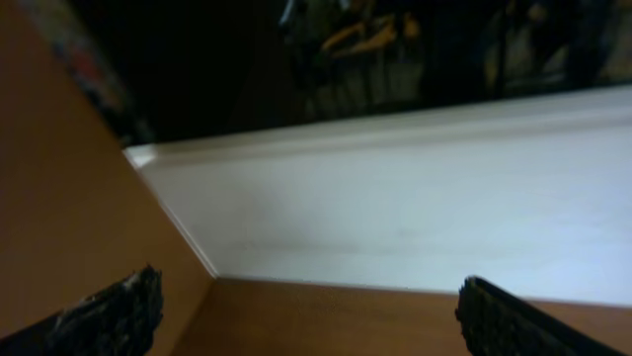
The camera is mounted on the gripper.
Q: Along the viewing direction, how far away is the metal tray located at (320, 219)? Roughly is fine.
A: No metal tray in view, so I can't say.
